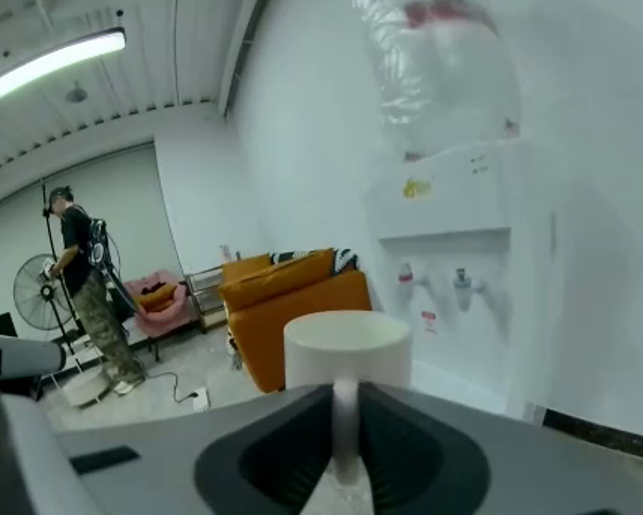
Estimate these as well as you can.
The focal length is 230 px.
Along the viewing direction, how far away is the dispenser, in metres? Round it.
0.3 m
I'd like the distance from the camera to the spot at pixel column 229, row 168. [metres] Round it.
2.9 m
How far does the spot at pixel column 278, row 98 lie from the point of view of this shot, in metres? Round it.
1.5 m
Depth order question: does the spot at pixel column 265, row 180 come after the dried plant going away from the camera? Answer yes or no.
Not in view
